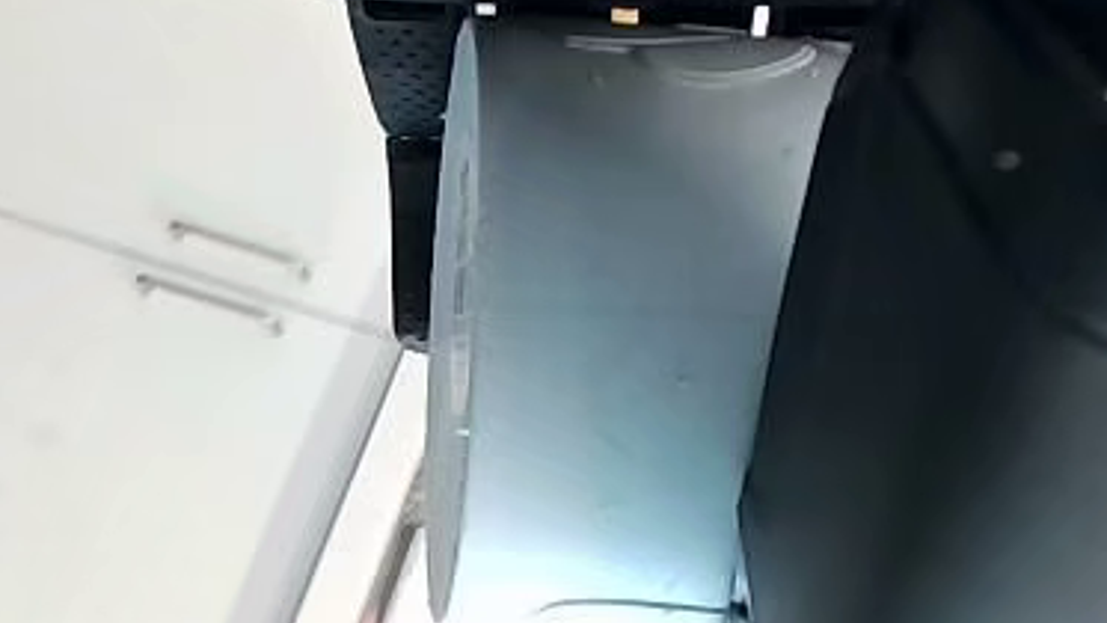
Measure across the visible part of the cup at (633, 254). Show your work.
Physical span ≈ 5.3 cm
Opposite edges: (615, 606), (646, 26)
Span in the image = √((646 − 615)² + (606 − 26)²) = 581 px
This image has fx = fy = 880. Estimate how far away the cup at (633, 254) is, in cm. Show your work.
Depth = focal length × physical span ÷ span in the image = 880 × 5.3 ÷ 581 = 8.0 cm
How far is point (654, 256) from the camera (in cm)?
7.4
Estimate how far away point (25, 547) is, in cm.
71.5
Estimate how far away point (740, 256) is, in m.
0.074
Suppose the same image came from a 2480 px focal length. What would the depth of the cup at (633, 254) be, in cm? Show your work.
Depth = focal length × physical span ÷ span in the image = 2480 × 5.3 ÷ 581 = 22.6 cm
